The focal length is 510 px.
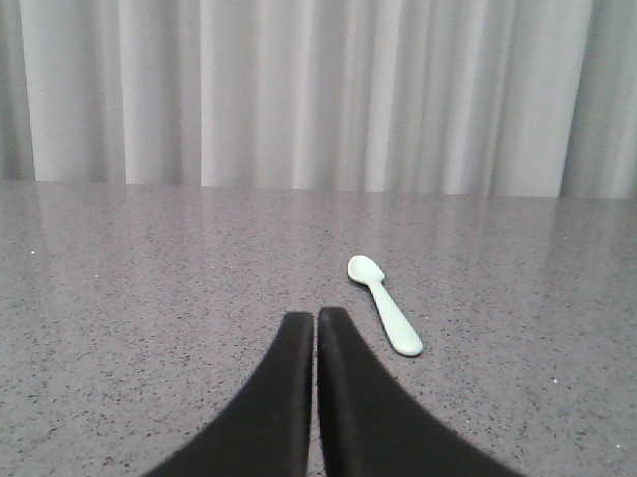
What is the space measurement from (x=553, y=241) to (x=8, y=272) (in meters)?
0.584

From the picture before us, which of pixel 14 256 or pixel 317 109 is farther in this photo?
pixel 317 109

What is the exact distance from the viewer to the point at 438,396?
333 millimetres

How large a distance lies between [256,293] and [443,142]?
48.5 cm

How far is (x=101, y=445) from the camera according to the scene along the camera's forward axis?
0.282 metres

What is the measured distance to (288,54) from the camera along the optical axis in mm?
769

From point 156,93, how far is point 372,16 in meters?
0.345

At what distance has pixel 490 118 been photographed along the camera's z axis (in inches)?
32.21

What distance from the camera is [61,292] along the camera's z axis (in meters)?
0.447

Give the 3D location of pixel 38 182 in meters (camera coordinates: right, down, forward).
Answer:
(-0.428, -0.086, 0.789)

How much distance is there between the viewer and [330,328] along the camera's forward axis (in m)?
0.106

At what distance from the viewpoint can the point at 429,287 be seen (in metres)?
0.485

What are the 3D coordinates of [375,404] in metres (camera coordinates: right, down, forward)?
(0.009, 0.025, 0.080)

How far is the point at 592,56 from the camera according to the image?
784mm

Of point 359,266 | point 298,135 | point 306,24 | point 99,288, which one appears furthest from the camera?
point 298,135

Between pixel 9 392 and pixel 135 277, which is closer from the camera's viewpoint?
pixel 9 392

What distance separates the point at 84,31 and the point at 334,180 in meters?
0.443

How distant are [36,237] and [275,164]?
1.252 ft

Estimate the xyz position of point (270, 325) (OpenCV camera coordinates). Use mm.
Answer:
(-37, 68, 406)

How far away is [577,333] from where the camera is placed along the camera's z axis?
41.7 centimetres

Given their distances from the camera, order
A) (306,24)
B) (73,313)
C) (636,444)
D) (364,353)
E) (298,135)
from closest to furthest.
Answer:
(364,353)
(636,444)
(73,313)
(306,24)
(298,135)

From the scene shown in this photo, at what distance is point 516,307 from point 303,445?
1.395ft
